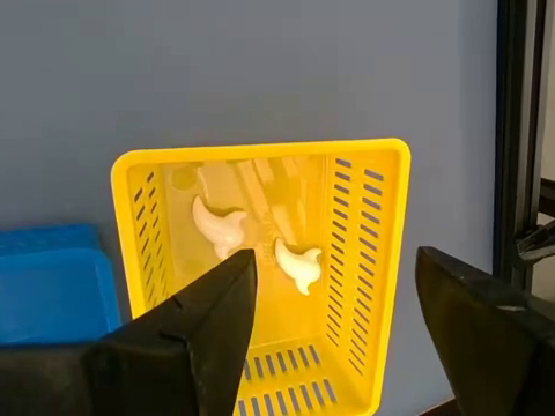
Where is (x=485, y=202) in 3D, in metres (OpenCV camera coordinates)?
(0.142, -0.004, 0.248)

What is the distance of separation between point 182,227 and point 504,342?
0.158 meters

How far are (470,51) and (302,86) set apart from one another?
10.4cm

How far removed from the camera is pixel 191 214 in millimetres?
193

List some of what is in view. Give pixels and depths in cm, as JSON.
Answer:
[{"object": "grey table", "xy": [221, 69], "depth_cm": 17.6}, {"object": "blue basket", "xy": [17, 283], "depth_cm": 18.2}, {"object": "yellow basket", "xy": [370, 208], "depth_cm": 17.7}]

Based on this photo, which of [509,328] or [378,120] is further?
[378,120]

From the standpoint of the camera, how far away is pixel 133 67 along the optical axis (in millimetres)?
166

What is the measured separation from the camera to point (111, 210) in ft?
0.602

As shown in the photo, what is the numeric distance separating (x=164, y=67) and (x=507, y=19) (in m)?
0.187

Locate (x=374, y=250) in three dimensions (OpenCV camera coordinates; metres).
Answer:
(0.047, 0.020, 0.179)

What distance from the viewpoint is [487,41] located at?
20.8 centimetres

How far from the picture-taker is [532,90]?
20.9 centimetres

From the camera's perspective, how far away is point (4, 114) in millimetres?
159

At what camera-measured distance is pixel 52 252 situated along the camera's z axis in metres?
0.128

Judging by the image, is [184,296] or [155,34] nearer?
[184,296]

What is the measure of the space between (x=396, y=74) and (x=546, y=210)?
0.161 m

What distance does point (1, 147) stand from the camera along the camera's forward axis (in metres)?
0.163

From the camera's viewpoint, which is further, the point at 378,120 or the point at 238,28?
the point at 378,120
